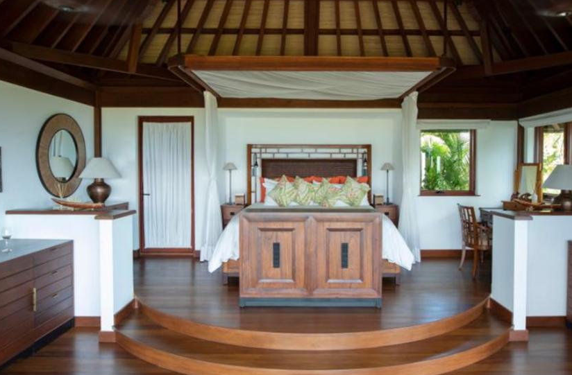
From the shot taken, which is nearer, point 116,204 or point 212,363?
point 212,363

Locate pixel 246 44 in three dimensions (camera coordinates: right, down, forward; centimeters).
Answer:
(-58, -215, 643)

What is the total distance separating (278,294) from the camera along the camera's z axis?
4220 mm

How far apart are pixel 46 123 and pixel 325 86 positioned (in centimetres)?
332

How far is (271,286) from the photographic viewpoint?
422cm

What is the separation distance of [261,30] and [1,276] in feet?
14.1

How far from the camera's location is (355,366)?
339 cm

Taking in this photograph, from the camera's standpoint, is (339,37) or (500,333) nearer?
(500,333)

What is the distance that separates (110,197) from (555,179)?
6017mm

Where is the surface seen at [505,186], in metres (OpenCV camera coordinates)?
(3.47, -0.01, 6.66)

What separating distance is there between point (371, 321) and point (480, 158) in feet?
12.9

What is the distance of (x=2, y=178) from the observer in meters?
4.50

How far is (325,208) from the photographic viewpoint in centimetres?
447

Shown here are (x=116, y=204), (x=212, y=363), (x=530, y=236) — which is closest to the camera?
(x=212, y=363)

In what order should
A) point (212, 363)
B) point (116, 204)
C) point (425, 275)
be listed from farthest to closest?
1. point (116, 204)
2. point (425, 275)
3. point (212, 363)

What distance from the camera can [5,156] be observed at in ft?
15.0

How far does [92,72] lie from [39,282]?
3.55 metres

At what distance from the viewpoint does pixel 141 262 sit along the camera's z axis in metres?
6.46

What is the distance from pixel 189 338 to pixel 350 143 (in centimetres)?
413

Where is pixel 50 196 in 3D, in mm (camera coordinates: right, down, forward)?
(-2801, 102, 5308)

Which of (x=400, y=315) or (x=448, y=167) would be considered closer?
(x=400, y=315)

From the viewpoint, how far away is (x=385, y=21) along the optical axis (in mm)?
6022

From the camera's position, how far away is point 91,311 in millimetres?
4503
